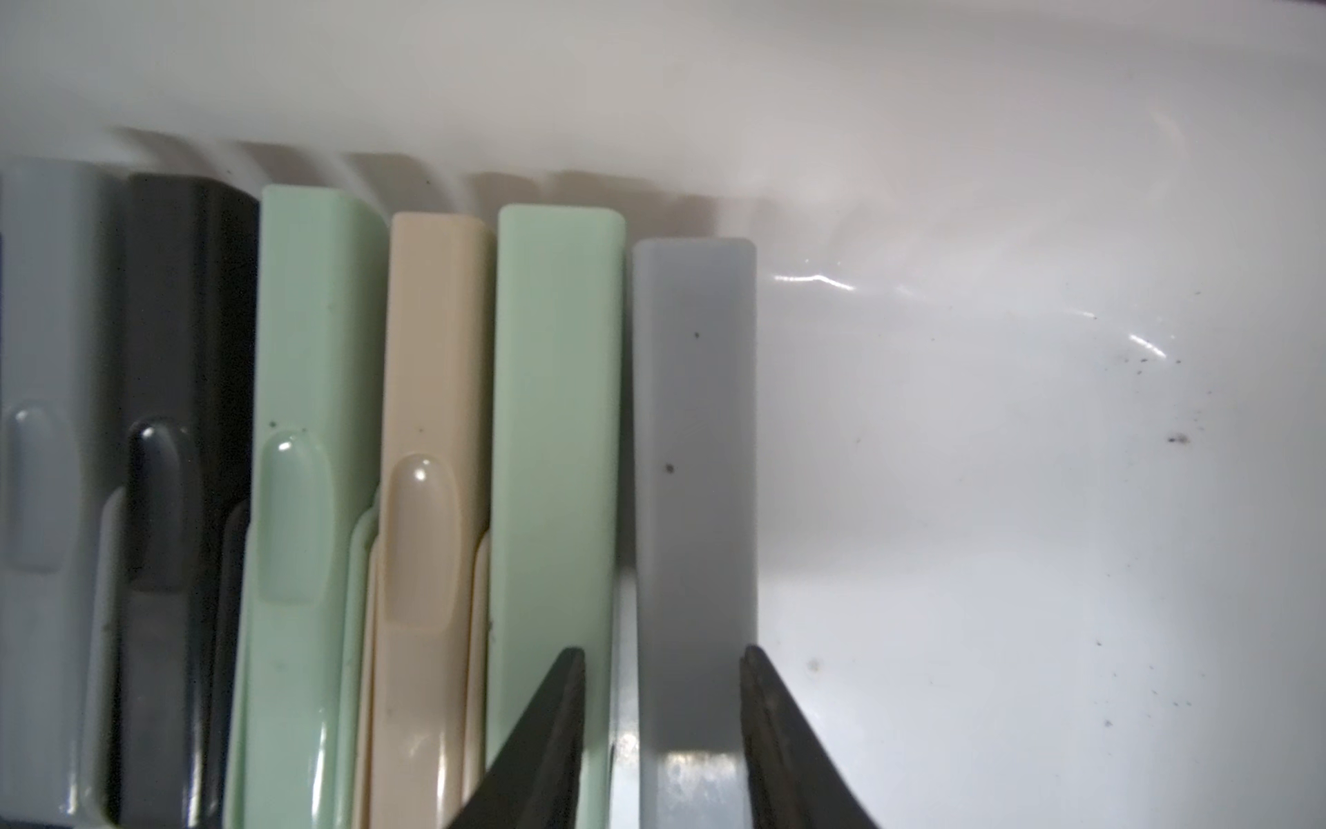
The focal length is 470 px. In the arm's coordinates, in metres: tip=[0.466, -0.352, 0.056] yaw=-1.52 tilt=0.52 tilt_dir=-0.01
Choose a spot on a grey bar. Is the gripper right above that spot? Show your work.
Grey bar: at (693, 280)
Going straight down, the gripper lands at: (659, 666)
Gap right in the picture ≈ 0.008 m
Gap up in the picture ≈ 0.076 m
Picture right, in the arm's axes = (cos(yaw), sin(yaw)) = (cos(-1.52), sin(-1.52)) = (0.051, -0.999)
Picture up, in the arm's axes = (-sin(yaw), cos(yaw)) = (0.999, 0.051)
Move = gap right · picture right + gap up · picture up = 0.008 · (0.051, -0.999) + 0.076 · (0.999, 0.051) = (0.076, -0.004) m
New position = tip + move = (0.466, -0.352) + (0.076, -0.004) = (0.542, -0.356) m
Distance to move = √(0.076² + (-0.004)²) = 0.076 m
Lined up (within 0.02 m)? 0.076 ≥ 0.02, so no
